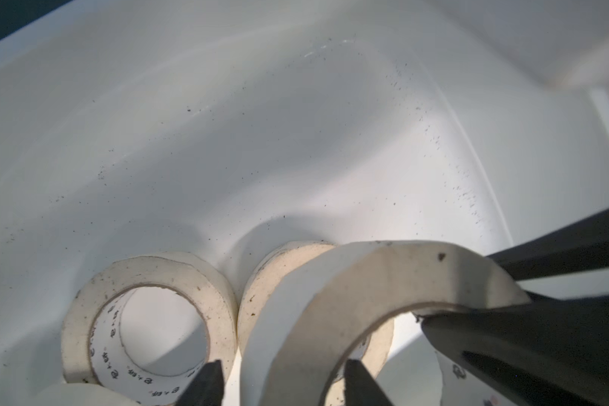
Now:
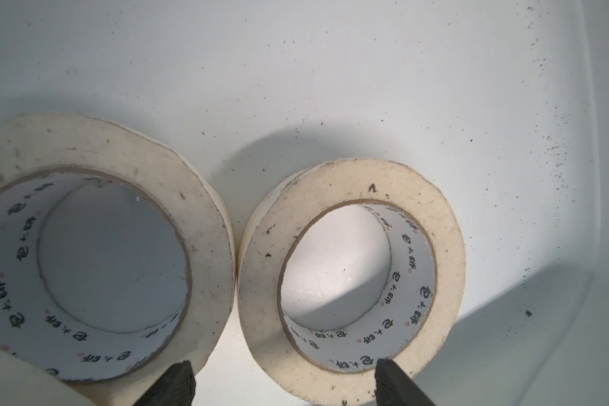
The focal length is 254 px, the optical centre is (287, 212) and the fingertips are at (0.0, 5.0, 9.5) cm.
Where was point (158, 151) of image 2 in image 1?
[183, 266]
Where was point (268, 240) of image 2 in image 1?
[251, 305]
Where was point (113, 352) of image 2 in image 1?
[169, 389]
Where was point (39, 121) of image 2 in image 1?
[122, 264]
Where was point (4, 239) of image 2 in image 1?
[105, 327]
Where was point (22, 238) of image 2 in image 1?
[112, 324]
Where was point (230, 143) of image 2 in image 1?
[227, 241]
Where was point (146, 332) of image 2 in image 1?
[187, 374]
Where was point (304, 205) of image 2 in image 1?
[271, 280]
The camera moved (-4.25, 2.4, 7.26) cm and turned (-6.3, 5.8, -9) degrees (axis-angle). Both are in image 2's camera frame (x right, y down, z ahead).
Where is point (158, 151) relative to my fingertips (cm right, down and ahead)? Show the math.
In image 1: (183, 266)
Lens distortion: small, but non-square pixels can throw off triangulation
Estimated depth: about 9.3 cm
Right of the camera = (x - centre x) * depth / focal length = (158 - 287) * 9.3 / 254 = -4.7 cm
Down from the camera = (y - centre y) * depth / focal length = (151 - 212) * 9.3 / 254 = -2.2 cm
From the fingertips = (right, down, depth) - fingertips = (-4.7, -2.2, 9.3) - (0.0, 5.0, 9.5) = (-4.7, -7.2, -0.2) cm
If I closed now, would that point be between the fingertips? no
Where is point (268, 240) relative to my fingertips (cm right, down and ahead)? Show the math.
In image 1: (251, 305)
Lens distortion: small
Corrected for the turn = (251, 305) rotated by (6.3, -5.8, 9) degrees = (214, 268)
Disparity in x = 214 - 268 = -54 px
Pixels from centre = 214 - 287 = -73 px
Depth = (focal length * move right - pixels from centre * move ahead) / disparity = (254 * (-4.25) - (-73) * 7.26) / (-54) = (-1079.5 - (-529.98)) / (-54) = -549.52 / (-54) = 10.2 cm
Right of the camera = (x - centre x) * depth / focal length = (268 - 287) * 10.2 / 254 = -0.8 cm
Down from the camera = (y - centre y) * depth / focal length = (240 - 212) * 10.2 / 254 = 1.1 cm
From the fingertips = (right, down, depth) - fingertips = (-0.8, 1.1, 10.2) - (0.0, 5.0, 9.5) = (-0.8, -3.9, 0.7) cm
If I closed now, would that point be between the fingertips? no
